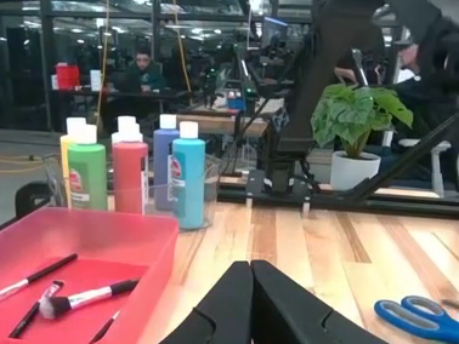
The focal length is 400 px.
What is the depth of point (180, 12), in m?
4.31
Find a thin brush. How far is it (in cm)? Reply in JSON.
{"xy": [55, 305], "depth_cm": 39.7}
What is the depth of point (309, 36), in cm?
53.8
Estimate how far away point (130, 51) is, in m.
4.36
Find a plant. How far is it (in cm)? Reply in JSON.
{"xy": [355, 112], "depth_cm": 76.7}
